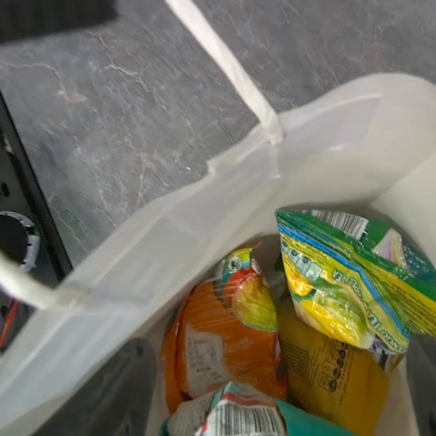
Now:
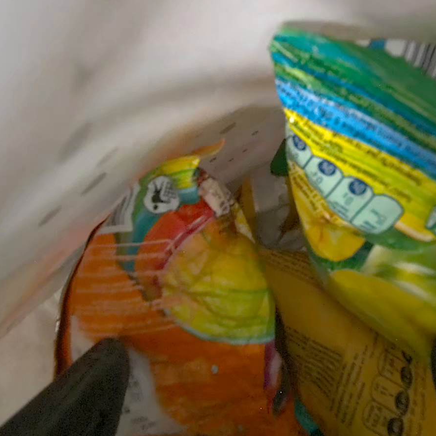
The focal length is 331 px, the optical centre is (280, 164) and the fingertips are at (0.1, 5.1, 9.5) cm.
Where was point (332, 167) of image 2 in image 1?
[296, 252]
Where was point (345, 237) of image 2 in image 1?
[305, 285]
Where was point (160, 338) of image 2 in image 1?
[229, 327]
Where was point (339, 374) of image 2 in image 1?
[307, 361]
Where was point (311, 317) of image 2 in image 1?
[294, 334]
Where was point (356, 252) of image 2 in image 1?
[309, 292]
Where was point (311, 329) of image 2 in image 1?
[294, 340]
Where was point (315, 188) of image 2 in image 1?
[291, 262]
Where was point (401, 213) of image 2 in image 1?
[322, 270]
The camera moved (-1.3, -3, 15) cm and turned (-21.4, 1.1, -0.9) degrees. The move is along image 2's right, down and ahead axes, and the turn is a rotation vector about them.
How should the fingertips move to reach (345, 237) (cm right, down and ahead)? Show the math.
In image 1: (305, 285)
Lens distortion: small, but non-square pixels can throw off triangulation
Depth ≈ 9.0 cm
Right of the camera = (x - centre x) × depth / focal length = (345 - 280) × 9.0 / 331 = 1.8 cm
Down from the camera = (y - centre y) × depth / focal length = (237 - 164) × 9.0 / 331 = 2.0 cm
From the fingertips = (right, down, depth) - fingertips = (1.8, 2.0, 9.0) - (0.1, 5.1, 9.5) = (1.7, -3.1, -0.5) cm
If I closed now, would that point be between the fingertips? no
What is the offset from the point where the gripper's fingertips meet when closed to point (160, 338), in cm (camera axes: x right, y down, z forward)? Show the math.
In image 1: (229, 327)
Lens distortion: small, but non-square pixels can throw off triangulation
Depth ≈ 9.6 cm
Right of the camera ≈ -3.5 cm
Down from the camera ≈ 4.7 cm
From the fingertips = (right, down, depth) - fingertips = (-3.5, 4.7, 9.6) - (0.1, 5.1, 9.5) = (-3.6, -0.4, 0.1) cm
If I closed now, would that point be between the fingertips? maybe
